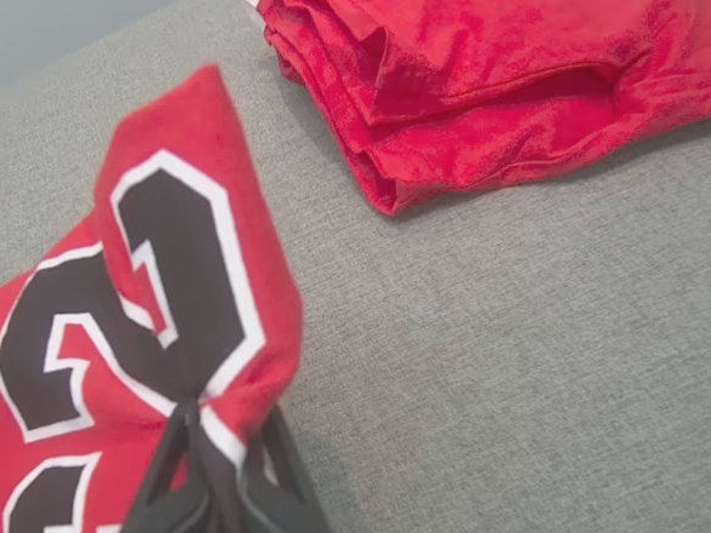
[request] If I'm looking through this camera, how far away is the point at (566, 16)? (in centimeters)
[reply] About 24.5 centimeters.
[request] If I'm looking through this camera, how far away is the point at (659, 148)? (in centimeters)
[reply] About 24.8 centimeters.
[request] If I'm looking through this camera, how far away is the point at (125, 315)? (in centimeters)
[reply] About 10.0 centimeters.
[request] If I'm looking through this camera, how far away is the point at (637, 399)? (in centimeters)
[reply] About 18.8 centimeters.
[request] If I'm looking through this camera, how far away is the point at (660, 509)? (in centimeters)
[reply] About 16.9 centimeters.
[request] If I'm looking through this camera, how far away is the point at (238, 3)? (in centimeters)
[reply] About 38.4 centimeters.
